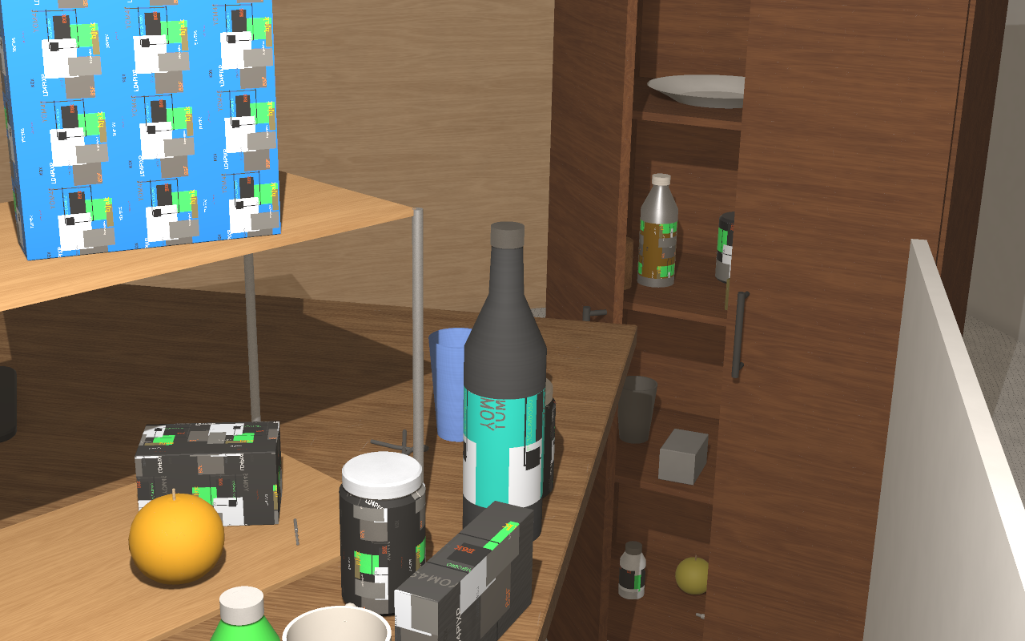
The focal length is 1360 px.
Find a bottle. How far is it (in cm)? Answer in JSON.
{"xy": [504, 390], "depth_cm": 121.6}
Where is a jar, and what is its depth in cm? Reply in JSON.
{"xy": [380, 528], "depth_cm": 111.8}
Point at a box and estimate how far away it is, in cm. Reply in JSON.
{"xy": [471, 581], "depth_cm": 105.1}
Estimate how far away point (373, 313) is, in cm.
189.6
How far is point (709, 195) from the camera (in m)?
2.39
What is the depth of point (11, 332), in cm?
179.7
